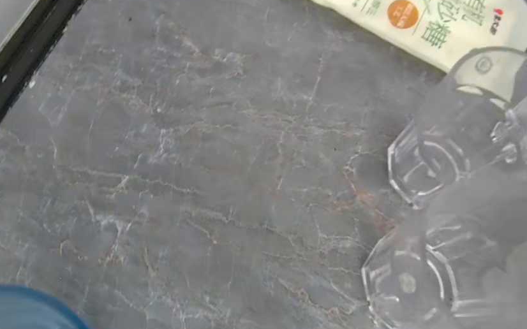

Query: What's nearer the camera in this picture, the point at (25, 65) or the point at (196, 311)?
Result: The point at (196, 311) is nearer the lens.
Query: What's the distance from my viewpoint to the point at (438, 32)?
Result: Its depth is about 387 millimetres.
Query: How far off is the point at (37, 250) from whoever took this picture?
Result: Approximately 264 millimetres.
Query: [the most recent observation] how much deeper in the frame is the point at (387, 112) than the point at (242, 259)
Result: Around 69 millimetres, I think.
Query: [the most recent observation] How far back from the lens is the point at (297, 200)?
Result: Roughly 319 millimetres from the viewpoint.
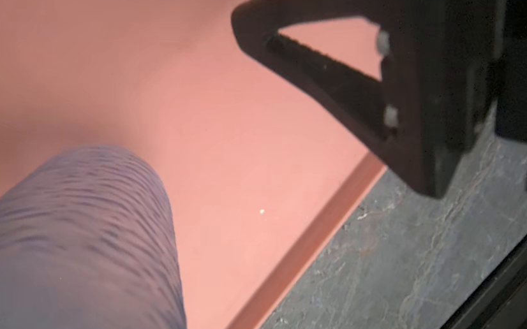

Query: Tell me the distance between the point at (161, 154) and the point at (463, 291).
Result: It's about 213 millimetres.
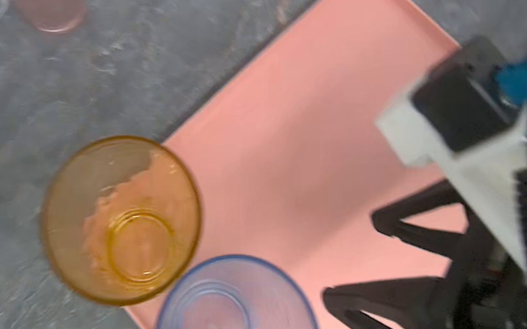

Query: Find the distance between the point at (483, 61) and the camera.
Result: I'd estimate 184 millimetres.
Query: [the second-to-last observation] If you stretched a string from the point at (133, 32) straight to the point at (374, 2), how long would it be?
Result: I'd say 148 millimetres.
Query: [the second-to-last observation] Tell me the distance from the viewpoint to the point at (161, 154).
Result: Roughly 222 millimetres from the viewpoint.
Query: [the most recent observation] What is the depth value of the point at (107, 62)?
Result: Around 383 millimetres.
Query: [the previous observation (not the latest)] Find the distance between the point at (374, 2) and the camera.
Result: Somewhere near 97 millimetres.
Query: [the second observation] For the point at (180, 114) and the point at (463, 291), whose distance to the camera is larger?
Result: The point at (463, 291), I'd say.
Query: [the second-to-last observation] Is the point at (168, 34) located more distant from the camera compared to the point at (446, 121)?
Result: Yes
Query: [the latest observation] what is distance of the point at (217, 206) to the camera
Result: Approximately 366 millimetres.
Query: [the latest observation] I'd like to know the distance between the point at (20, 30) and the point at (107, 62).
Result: approx 88 millimetres
